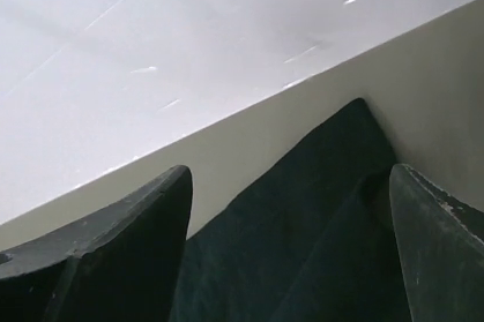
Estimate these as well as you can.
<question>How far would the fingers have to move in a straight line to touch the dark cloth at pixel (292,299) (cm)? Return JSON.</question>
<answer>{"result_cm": 7.3}</answer>
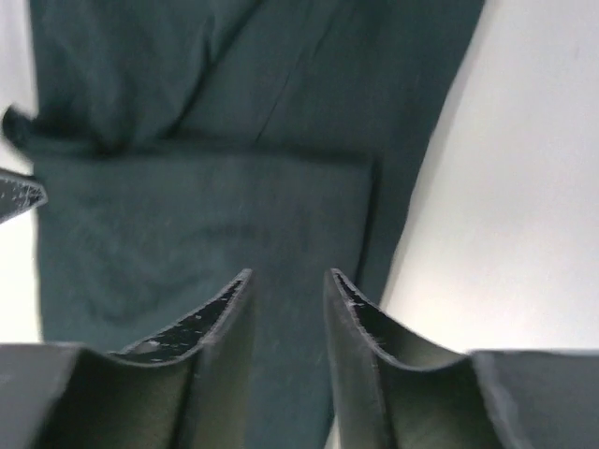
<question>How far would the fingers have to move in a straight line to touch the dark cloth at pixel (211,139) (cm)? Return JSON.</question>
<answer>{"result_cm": 10.6}</answer>
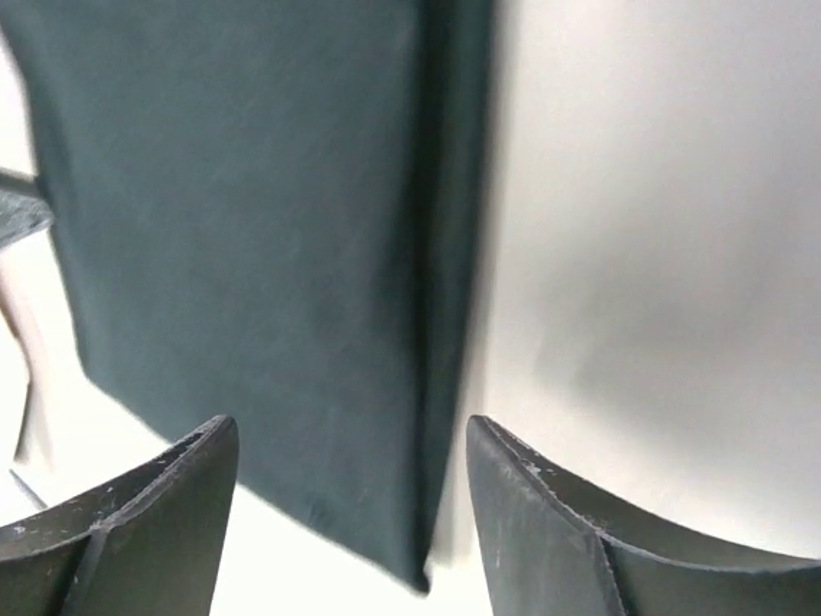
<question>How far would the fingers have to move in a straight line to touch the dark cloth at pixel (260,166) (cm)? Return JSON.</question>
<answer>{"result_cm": 9.7}</answer>
